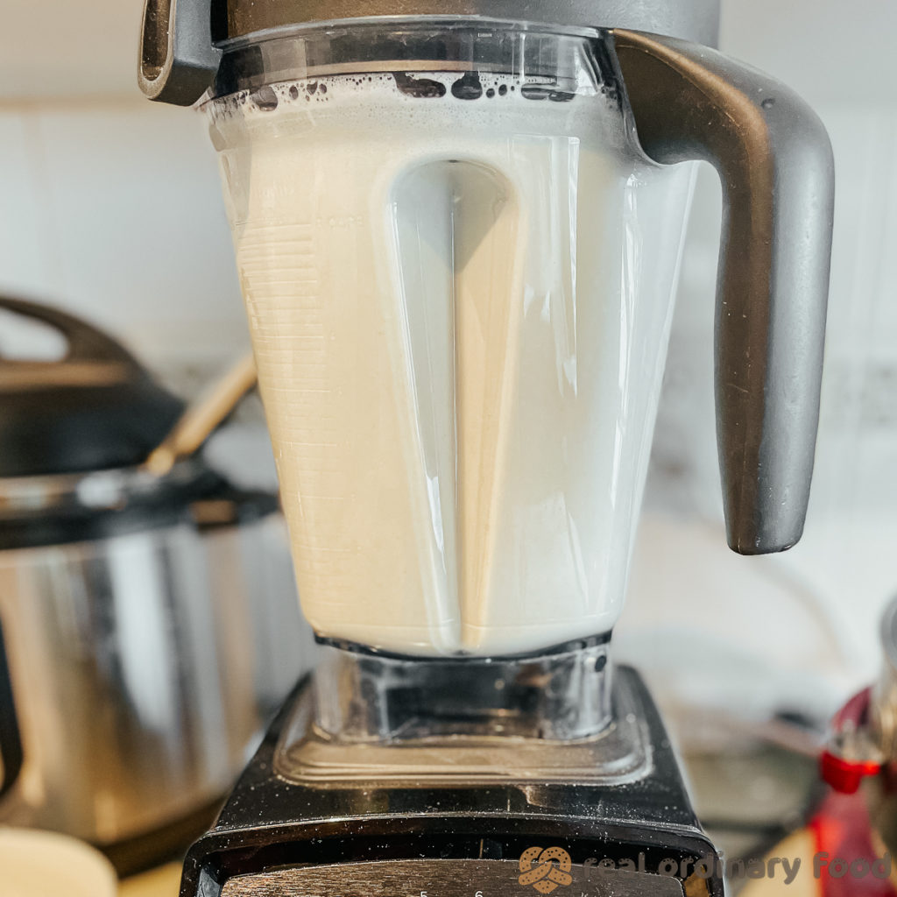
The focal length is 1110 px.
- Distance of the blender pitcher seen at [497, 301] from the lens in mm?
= 395
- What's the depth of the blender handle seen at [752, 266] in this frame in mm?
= 355
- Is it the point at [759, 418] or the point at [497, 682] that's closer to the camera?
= point at [759, 418]
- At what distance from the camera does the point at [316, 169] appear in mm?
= 382
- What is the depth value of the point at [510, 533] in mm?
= 412
